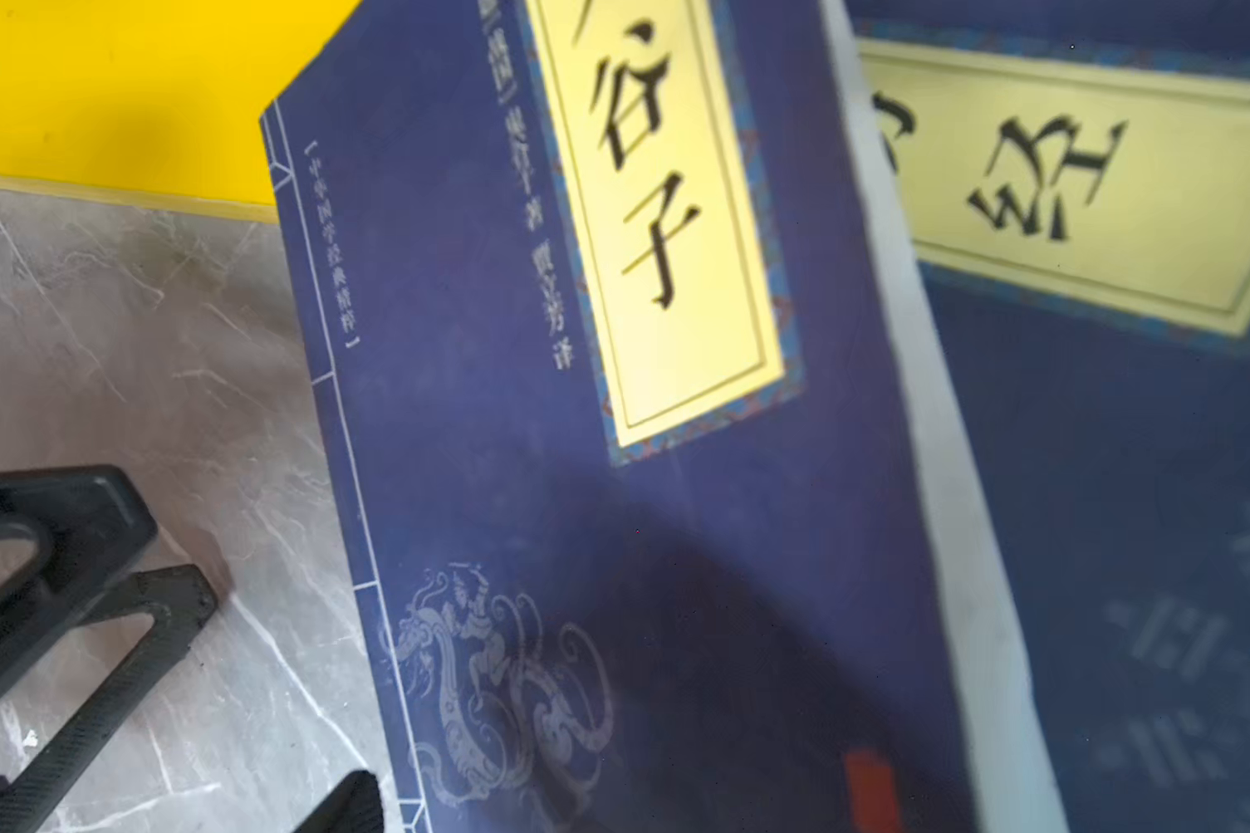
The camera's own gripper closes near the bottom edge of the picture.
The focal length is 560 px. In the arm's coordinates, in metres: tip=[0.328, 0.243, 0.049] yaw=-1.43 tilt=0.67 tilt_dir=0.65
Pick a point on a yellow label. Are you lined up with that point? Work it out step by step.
Yellow label: at (1120, 188)
Going straight down, the gripper lands at: (586, 780)
Offset right in the picture: about 0.084 m
Offset up in the picture: about 0.089 m
Picture right, in the arm's axes = (cos(yaw), sin(yaw)) = (cos(-1.43), sin(-1.43)) = (0.140, -0.990)
Picture up, in the arm's axes = (-sin(yaw), cos(yaw)) = (0.990, 0.140)
Move = offset right * picture right + offset up * picture up = 0.084 * (0.140, -0.990) + 0.089 * (0.990, 0.140) = (0.100, -0.071) m
Goal = tip + move = (0.328, 0.243) + (0.100, -0.071) = (0.428, 0.172) m
Distance to move = sqrt(0.100^2 + (-0.071)^2) = 0.123 m
Lined up (within 0.02 m)? 0.123 >= 0.02, so no
